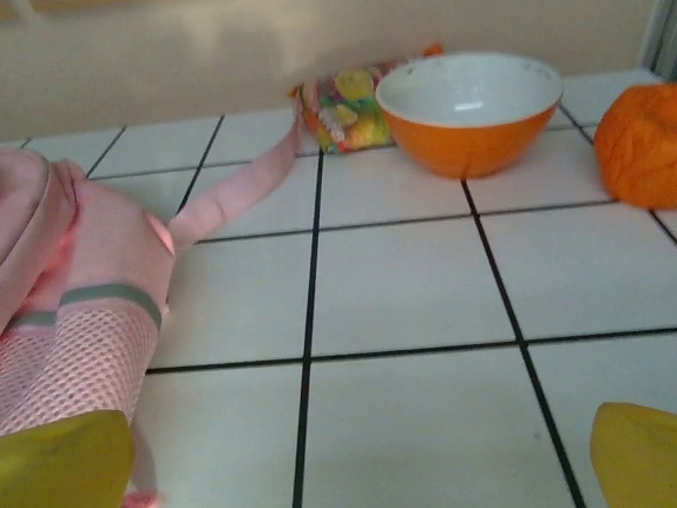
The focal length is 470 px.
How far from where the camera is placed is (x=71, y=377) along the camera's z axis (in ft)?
0.555

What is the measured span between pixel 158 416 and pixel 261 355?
0.172 ft

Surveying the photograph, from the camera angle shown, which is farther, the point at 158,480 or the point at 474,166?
the point at 474,166

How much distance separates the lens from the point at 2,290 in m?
0.204

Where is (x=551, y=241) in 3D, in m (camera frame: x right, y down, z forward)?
(0.121, -0.007, 0.262)

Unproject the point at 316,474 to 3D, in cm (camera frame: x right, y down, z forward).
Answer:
(-0.8, 8.5, 17.8)

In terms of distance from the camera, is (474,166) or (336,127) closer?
(474,166)

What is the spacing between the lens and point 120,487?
9.0 cm

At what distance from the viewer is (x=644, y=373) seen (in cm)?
19.3

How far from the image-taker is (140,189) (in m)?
0.365

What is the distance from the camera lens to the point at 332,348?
0.734 ft

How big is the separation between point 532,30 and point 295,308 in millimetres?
373

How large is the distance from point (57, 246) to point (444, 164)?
228 millimetres

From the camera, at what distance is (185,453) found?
0.630 ft

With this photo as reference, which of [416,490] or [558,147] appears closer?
[416,490]

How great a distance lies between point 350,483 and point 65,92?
1.580 ft

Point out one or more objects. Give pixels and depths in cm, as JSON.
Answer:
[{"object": "packet", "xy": [348, 100], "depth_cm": 37.2}, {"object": "bowl", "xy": [468, 109], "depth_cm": 33.7}, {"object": "strap", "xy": [236, 191], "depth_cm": 32.2}]

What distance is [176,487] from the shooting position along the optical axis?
182mm
